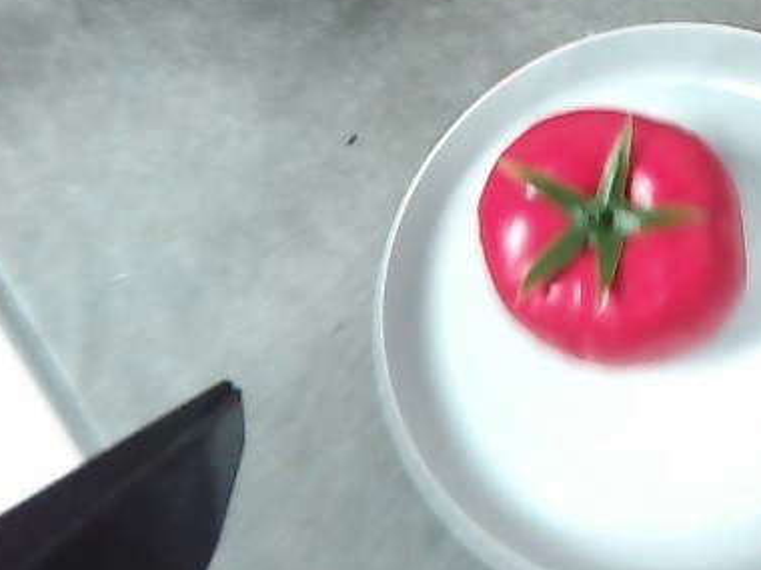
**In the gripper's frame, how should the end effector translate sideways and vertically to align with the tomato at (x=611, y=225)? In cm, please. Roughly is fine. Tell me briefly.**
Go 3 cm to the right and 3 cm down.

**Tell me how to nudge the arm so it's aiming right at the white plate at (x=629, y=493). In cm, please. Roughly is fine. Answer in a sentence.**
Move 3 cm to the right and 11 cm down to align with the white plate at (x=629, y=493).

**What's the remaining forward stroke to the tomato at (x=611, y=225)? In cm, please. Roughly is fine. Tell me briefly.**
Around 13 cm forward.

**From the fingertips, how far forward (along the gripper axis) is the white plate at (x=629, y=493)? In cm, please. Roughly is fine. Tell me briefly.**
Approximately 12 cm.

